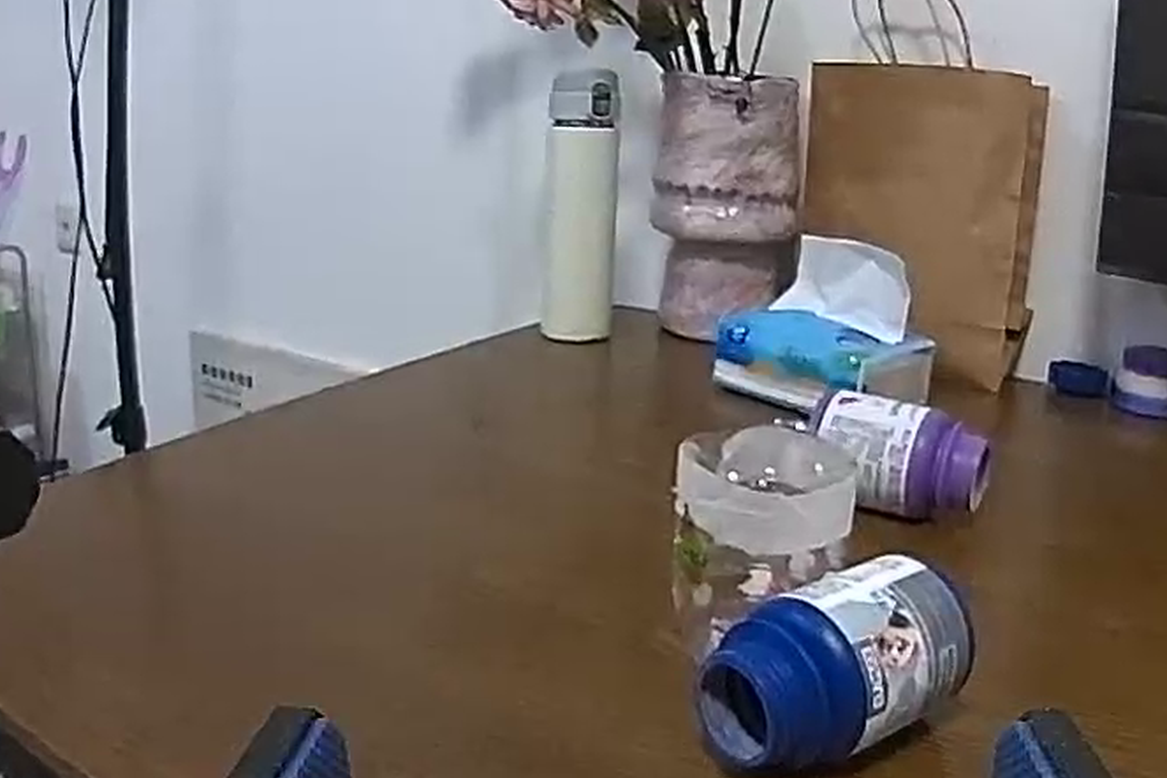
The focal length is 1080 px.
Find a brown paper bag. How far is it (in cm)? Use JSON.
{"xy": [917, 159], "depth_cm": 88.4}
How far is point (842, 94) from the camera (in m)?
0.918
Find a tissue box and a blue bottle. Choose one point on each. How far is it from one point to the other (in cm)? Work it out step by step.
Tissue box: at (791, 358), depth ≈ 77.3 cm
Blue bottle: at (849, 660), depth ≈ 35.2 cm
Difference in the image plane ≈ 13.2 cm
Depth difference = 77.3 - 35.2 = 42.1 cm
Distance = √(difference in the image plane² + depth difference²) = √(13.2² + 42.1²) = 44.1 cm
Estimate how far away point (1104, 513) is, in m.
0.635
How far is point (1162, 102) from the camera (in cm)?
71.5
